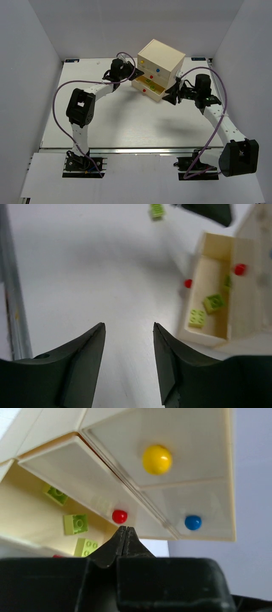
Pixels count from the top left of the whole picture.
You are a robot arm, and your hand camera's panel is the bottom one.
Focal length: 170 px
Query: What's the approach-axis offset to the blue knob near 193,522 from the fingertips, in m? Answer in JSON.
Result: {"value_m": 0.029}
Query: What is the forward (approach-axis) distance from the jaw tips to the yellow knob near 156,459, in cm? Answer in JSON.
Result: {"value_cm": 0.9}
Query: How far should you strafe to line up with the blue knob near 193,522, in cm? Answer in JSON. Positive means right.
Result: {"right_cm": 7.3}
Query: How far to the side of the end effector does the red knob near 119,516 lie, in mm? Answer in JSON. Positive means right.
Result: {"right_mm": -11}
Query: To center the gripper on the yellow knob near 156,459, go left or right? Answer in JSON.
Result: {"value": "right"}
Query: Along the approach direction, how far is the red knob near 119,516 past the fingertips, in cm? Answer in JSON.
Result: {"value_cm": 4.2}
